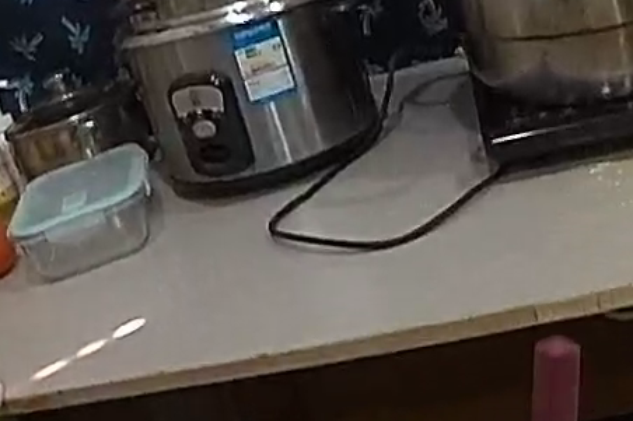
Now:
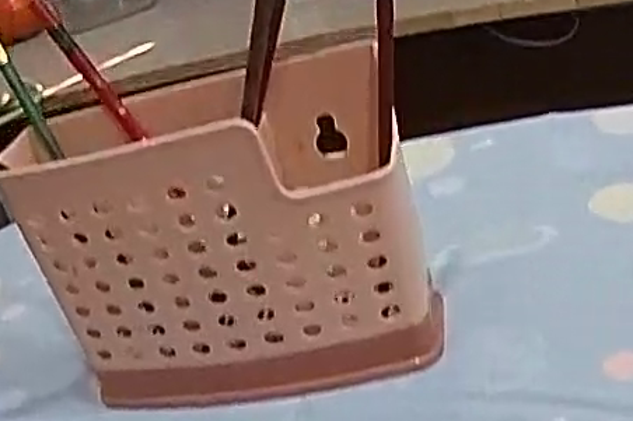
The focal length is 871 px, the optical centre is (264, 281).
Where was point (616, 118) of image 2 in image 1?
out of view
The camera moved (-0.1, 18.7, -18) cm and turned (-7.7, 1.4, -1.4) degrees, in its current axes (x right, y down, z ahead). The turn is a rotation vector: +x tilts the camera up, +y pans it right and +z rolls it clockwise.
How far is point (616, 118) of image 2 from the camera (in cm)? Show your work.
Match in image 1: out of view, so can't triangulate
Depth ≈ 56.1 cm
